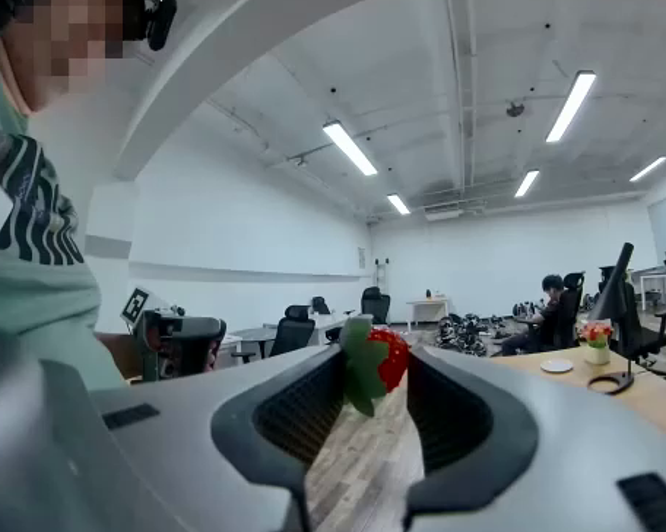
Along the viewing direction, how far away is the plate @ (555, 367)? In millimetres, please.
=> Around 654 mm.
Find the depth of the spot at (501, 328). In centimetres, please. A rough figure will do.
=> Around 382 cm.
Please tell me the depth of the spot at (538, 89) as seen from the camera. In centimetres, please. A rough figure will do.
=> Around 162 cm.
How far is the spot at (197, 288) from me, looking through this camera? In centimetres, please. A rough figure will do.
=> Around 242 cm.
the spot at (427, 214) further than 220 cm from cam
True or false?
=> True.
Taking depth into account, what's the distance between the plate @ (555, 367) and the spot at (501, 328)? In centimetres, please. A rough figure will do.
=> Around 418 cm.
